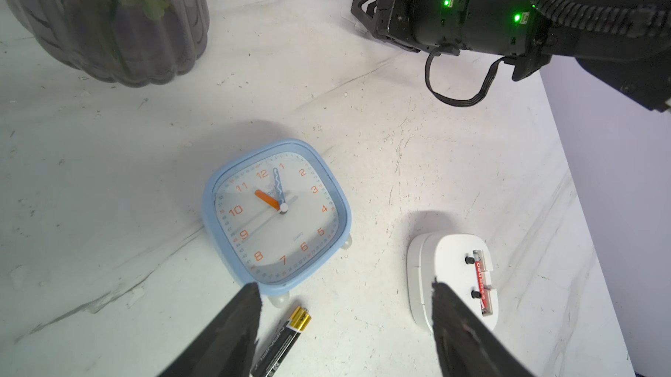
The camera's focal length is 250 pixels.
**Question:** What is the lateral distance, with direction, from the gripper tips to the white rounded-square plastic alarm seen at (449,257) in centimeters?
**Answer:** Right by 9.7 cm

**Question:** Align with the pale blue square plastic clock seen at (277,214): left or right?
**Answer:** Left

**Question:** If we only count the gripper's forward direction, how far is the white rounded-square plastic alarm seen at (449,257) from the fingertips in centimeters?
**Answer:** 11.2 cm

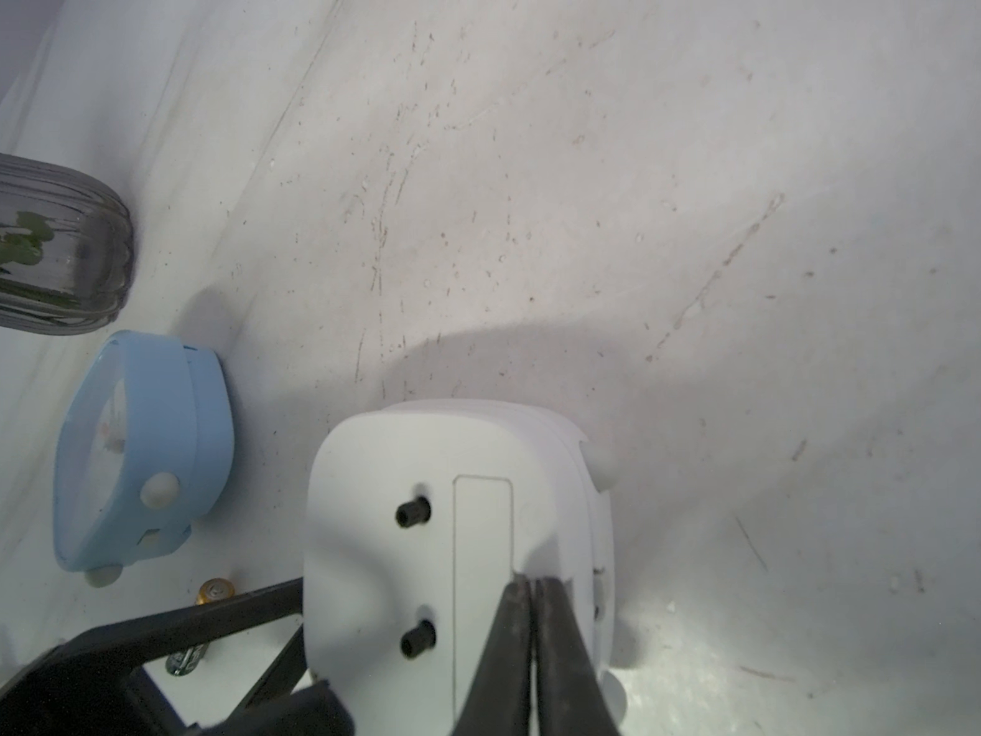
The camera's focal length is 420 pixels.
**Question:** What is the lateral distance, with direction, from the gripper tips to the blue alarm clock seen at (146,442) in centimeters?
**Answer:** Left by 16.1 cm

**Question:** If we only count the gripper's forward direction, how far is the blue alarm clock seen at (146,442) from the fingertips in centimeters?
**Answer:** 7.7 cm

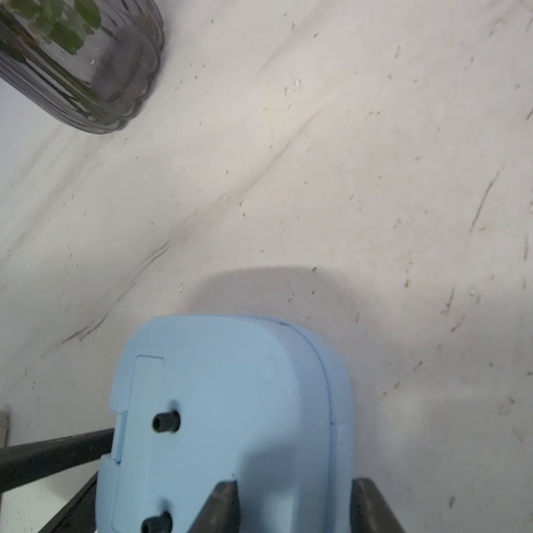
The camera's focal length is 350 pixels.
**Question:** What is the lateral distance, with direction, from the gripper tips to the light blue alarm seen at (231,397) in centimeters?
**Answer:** Left by 1.9 cm

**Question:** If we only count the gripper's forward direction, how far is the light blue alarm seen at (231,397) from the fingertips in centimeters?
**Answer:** 1.9 cm

